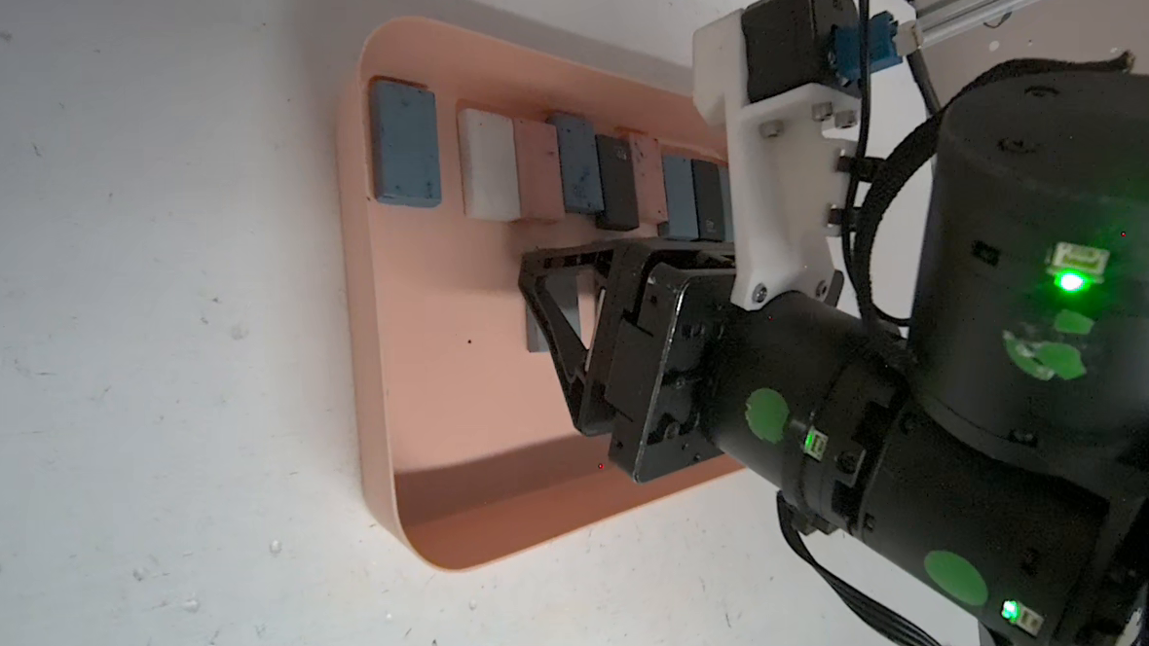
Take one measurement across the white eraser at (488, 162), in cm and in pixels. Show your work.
Actual span: about 4.5 cm
Edge pixels: (484, 111), (493, 220)
Apparent span = sqrt((493 - 484)^2 + (220 - 111)^2) = 109 px
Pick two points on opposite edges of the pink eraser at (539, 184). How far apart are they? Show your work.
Actual span: about 4.5 cm
Edge pixels: (534, 120), (543, 220)
Apparent span = sqrt((543 - 534)^2 + (220 - 120)^2) = 100 px
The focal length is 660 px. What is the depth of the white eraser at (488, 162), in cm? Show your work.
Distance from the camera = focal length * actual span / apparent span = 660 * 4.5 / 109 = 27.2 cm
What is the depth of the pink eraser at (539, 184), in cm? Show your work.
Distance from the camera = focal length * actual span / apparent span = 660 * 4.5 / 100 = 29.7 cm
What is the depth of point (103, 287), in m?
0.200
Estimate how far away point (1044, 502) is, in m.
0.142
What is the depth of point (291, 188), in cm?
24.1
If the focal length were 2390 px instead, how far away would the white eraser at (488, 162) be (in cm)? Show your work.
Distance from the camera = focal length * actual span / apparent span = 2390 * 4.5 / 109 = 98.7 cm
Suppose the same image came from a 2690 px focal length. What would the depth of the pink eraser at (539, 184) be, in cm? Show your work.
Distance from the camera = focal length * actual span / apparent span = 2690 * 4.5 / 100 = 121.0 cm
